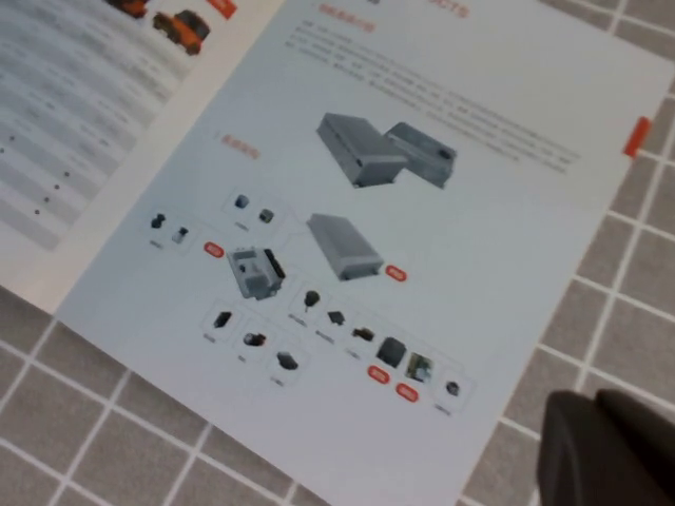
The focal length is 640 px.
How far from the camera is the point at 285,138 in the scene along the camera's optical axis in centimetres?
33.8

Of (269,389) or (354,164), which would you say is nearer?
(269,389)

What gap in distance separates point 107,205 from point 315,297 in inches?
4.79

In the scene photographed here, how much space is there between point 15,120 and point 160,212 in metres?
0.105

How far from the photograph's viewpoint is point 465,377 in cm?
29.5

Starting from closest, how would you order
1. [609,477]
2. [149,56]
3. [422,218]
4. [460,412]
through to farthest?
[609,477] → [460,412] → [422,218] → [149,56]

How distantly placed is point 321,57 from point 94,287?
171 mm

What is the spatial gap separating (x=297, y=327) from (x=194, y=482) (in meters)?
0.084

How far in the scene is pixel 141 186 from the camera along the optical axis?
335mm

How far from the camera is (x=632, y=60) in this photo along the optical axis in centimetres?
34.4

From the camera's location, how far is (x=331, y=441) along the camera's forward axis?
11.40 inches

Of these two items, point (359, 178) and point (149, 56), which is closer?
point (359, 178)

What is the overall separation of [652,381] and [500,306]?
0.242 feet

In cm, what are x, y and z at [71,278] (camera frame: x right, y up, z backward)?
(-13.2, -0.6, -32.3)

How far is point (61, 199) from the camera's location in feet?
1.112

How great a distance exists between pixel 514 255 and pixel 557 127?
7.6 centimetres

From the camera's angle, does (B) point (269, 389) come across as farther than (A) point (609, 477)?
Yes

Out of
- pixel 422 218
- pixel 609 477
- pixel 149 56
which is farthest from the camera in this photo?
pixel 149 56

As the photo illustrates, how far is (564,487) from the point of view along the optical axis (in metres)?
0.103

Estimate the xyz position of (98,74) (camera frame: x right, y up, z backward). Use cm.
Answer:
(-13.3, 10.8, -36.1)

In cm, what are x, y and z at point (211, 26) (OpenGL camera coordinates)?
(-7.0, 13.6, -36.6)

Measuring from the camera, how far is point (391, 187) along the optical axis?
32.7 centimetres

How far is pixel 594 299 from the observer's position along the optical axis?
30.5cm
